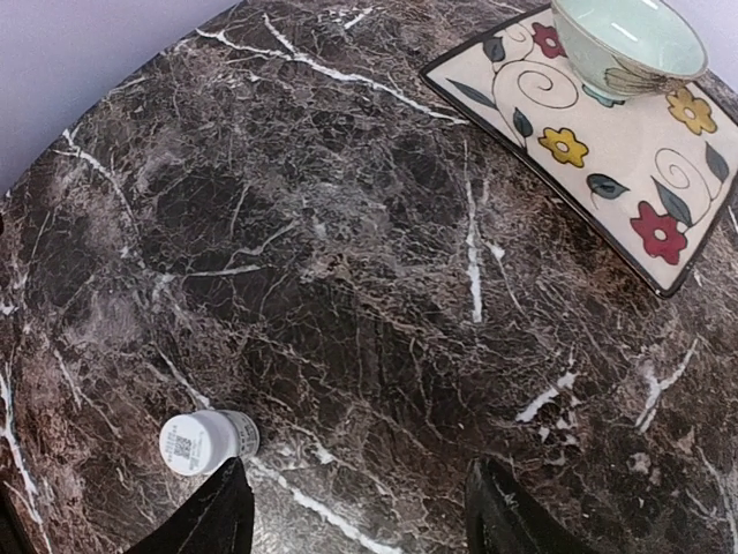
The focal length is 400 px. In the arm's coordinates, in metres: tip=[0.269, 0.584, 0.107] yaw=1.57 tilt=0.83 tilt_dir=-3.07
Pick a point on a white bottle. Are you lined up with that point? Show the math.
White bottle: at (198, 441)
Going straight down, the gripper lands at: (375, 455)
Offset right in the image ≈ -0.066 m
Offset up in the image ≈ 0.005 m
Image right, in the arm's axes = (cos(yaw), sin(yaw)) = (cos(1.57), sin(1.57)) = (0.001, 1.000)
Image up, in the arm's axes = (-sin(yaw), cos(yaw)) = (-1.000, 0.001)
Move = offset right × image right + offset up × image up = -0.066 × (0.001, 1.000) + 0.005 × (-1.000, 0.001) = (-0.005, -0.066) m
Target = tip + move = (0.269, 0.584) + (-0.005, -0.066) = (0.264, 0.518) m
Distance to move = √((-0.005)² + (-0.066)²) = 0.066 m
Lined up (within 0.02 m)? 0.066 ≥ 0.02, so no
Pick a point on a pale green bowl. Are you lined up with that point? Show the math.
Pale green bowl: at (631, 49)
Going straight down, the gripper lands at: (375, 455)
Offset right in the image ≈ 0.197 m
Offset up in the image ≈ 0.245 m
Image right, in the arm's axes = (cos(yaw), sin(yaw)) = (cos(1.57), sin(1.57)) = (0.001, 1.000)
Image up, in the arm's axes = (-sin(yaw), cos(yaw)) = (-1.000, 0.001)
Move = offset right × image right + offset up × image up = 0.197 × (0.001, 1.000) + 0.245 × (-1.000, 0.001) = (-0.245, 0.197) m
Target = tip + move = (0.269, 0.584) + (-0.245, 0.197) = (0.024, 0.781) m
Distance to move = √((-0.245)² + 0.197²) = 0.314 m
Lined up (within 0.02 m)? 0.314 ≥ 0.02, so no
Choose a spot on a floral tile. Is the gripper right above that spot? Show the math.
Floral tile: at (641, 166)
Going straight down, the gripper lands at: (375, 455)
Offset right in the image ≈ 0.181 m
Offset up in the image ≈ 0.158 m
Image right, in the arm's axes = (cos(yaw), sin(yaw)) = (cos(1.57), sin(1.57)) = (0.001, 1.000)
Image up, in the arm's axes = (-sin(yaw), cos(yaw)) = (-1.000, 0.001)
Move = offset right × image right + offset up × image up = 0.181 × (0.001, 1.000) + 0.158 × (-1.000, 0.001) = (-0.158, 0.181) m
Target = tip + move = (0.269, 0.584) + (-0.158, 0.181) = (0.111, 0.765) m
Distance to move = √((-0.158)² + 0.181²) = 0.240 m
Lined up (within 0.02 m)? 0.240 ≥ 0.02, so no
